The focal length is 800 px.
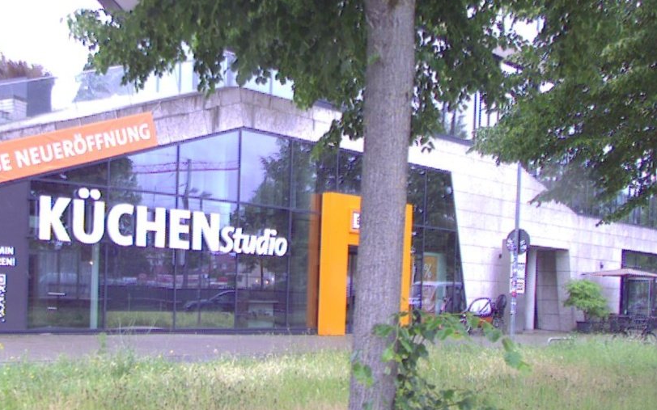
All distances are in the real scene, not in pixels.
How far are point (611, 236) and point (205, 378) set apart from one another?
32.8 metres

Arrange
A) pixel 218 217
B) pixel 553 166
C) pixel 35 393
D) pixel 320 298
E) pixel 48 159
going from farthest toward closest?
pixel 320 298, pixel 218 217, pixel 48 159, pixel 553 166, pixel 35 393

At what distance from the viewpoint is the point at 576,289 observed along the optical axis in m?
34.7

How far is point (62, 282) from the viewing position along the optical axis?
4269cm

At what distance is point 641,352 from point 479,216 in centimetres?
1505

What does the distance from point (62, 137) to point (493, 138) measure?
31.4 ft

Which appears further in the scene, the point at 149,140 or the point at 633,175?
the point at 149,140

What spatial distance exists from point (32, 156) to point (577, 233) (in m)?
25.6

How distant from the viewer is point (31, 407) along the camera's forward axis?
269 inches

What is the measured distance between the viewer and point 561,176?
15.6m

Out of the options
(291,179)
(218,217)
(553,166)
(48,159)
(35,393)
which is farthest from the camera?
(291,179)

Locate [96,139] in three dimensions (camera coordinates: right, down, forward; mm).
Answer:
(-5355, -1480, 18293)

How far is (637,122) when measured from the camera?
477 inches

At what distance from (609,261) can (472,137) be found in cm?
2788

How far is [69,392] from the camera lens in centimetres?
774

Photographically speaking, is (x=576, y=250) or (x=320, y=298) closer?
(x=320, y=298)

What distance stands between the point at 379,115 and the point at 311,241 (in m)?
19.9

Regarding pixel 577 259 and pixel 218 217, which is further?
pixel 577 259

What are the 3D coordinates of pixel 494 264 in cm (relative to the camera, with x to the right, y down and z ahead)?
(606, 218, 3117)

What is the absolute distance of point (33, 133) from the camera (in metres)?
17.1

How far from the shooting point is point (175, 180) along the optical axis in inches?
782

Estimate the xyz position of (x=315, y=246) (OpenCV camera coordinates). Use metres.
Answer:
(-0.41, 1.18, 23.87)

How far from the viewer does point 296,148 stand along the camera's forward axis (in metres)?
40.9
